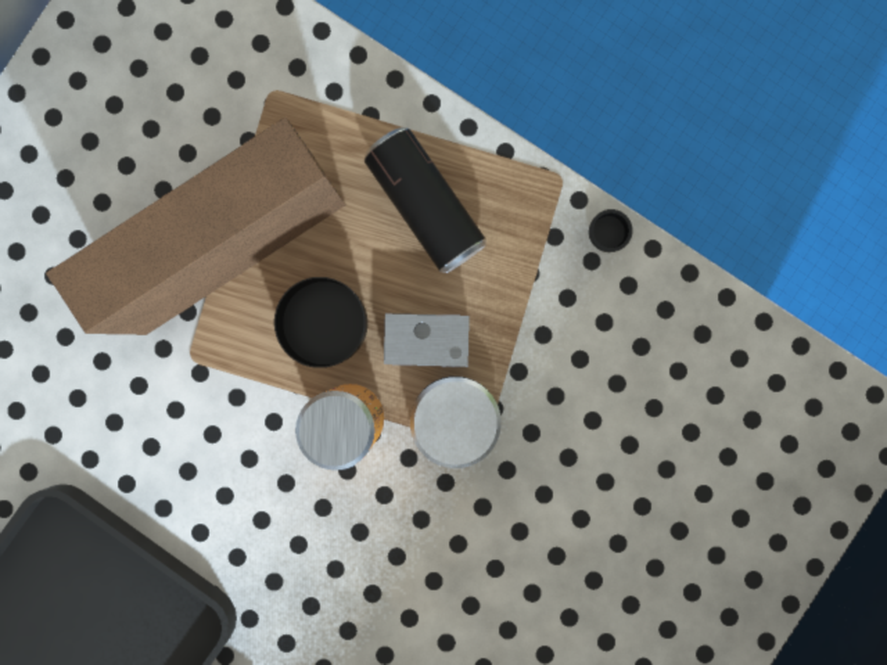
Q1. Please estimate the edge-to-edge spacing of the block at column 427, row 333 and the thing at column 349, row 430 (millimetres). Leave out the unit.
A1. 30

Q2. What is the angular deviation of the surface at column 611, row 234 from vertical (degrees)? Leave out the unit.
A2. 90

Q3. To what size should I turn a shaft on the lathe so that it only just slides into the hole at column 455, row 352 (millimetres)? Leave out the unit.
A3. 11

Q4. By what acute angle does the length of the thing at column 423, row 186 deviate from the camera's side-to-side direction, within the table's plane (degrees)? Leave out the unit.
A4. 55

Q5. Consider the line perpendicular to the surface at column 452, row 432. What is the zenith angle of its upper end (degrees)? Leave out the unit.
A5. 0

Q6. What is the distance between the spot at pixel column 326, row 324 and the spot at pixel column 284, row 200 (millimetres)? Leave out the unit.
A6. 171

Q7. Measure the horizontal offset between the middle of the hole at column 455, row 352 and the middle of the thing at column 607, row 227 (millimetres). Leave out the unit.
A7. 188

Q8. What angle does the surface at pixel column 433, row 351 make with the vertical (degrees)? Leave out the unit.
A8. 90

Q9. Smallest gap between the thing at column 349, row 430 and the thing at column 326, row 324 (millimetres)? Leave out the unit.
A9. 20

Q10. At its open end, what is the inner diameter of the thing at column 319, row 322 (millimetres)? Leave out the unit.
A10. 82

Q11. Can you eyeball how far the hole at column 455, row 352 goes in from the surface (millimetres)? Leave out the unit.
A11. 6

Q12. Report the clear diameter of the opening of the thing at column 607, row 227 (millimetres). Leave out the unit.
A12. 34

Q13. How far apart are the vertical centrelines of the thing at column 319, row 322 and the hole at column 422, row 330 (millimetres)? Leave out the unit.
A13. 95

